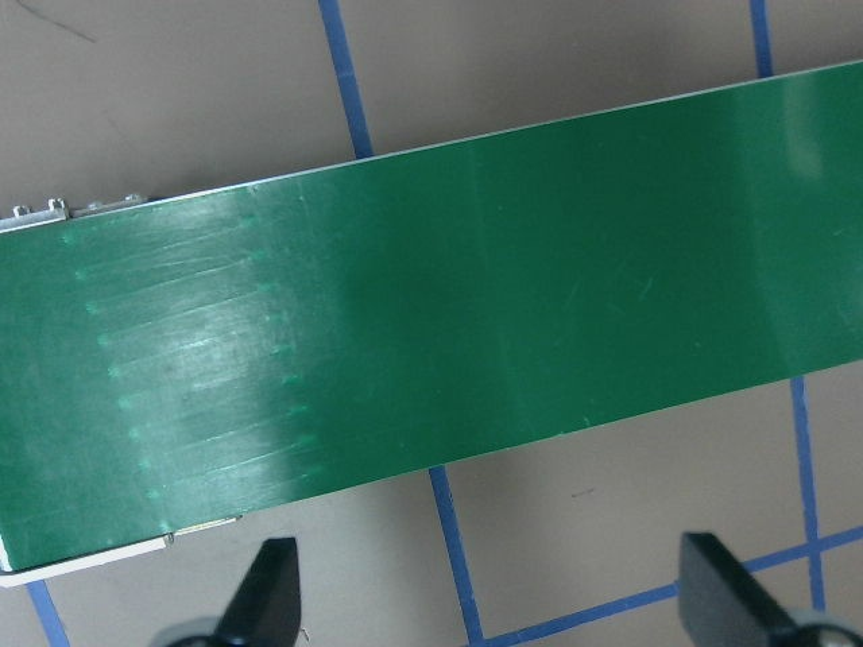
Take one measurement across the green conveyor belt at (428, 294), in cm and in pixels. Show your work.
True span: about 14.7 cm
Opposite edges: (399, 153), (462, 455)
Apparent span = sqrt((462 - 399)^2 + (455 - 153)^2) = 309 px
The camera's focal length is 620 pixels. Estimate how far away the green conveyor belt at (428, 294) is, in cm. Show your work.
Distance from the camera = focal length * true span / apparent span = 620 * 14.7 / 309 = 29.5 cm
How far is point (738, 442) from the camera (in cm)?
40.8
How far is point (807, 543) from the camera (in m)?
0.428
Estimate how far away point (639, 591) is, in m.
0.416
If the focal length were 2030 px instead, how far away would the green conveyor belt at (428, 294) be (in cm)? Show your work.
Distance from the camera = focal length * true span / apparent span = 2030 * 14.7 / 309 = 96.6 cm
